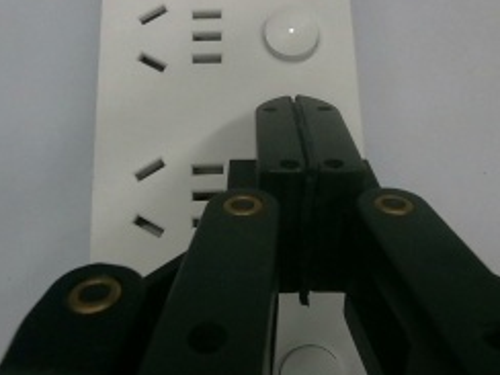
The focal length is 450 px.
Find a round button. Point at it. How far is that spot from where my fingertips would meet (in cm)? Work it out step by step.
Where the fingertips would meet: pixel (302, 165), depth ~ 11.2 cm
Round button: pixel (292, 31), depth ~ 11.9 cm
Ahead = object depth - fingertip depth = 11.9 - 11.2 = 0.7 cm
Right of the fingertips ~ -0.2 cm
Down from the fingertips ~ -3.6 cm
Straight-line distance = sqrt(ahead**2 + right**2 + down**2) = sqrt(0.7**2 + (-0.2)**2 + (-3.6)**2) = 3.7 cm
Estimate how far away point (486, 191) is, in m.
0.14
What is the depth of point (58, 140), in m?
0.14
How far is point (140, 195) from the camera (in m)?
0.11
